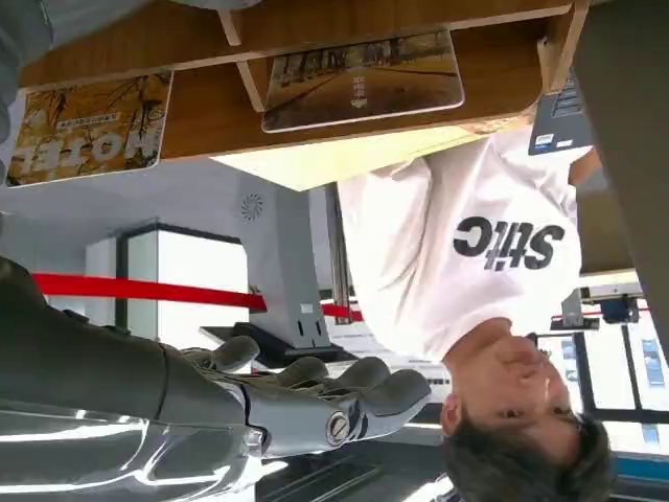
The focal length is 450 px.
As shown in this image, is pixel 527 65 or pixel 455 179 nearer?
pixel 527 65

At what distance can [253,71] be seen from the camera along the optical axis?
15.2 cm

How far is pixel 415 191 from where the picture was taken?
24.59 inches

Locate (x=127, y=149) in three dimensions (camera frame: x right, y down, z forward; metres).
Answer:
(-0.066, -0.032, 0.139)

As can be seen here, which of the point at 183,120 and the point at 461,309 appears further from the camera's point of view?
the point at 461,309

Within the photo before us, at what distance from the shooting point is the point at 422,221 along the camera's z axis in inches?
25.71

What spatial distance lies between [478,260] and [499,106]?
1.787 ft

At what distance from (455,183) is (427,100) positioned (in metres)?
0.532

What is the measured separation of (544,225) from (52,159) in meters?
0.686

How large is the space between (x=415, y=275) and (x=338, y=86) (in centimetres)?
56.1

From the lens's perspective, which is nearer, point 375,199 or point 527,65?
point 527,65

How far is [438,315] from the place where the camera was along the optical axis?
2.262 ft

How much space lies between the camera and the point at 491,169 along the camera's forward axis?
2.105 feet

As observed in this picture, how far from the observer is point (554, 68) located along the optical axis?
15.3 cm

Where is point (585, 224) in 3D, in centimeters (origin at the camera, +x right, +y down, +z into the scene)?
(130.8, -13.9, 242.8)

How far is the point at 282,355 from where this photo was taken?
128.3 cm

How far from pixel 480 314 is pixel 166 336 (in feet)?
9.652

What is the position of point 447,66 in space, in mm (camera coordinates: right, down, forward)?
(32, -52, 130)

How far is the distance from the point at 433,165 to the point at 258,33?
53.0cm

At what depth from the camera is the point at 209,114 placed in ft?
0.615

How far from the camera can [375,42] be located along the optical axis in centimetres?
14.2
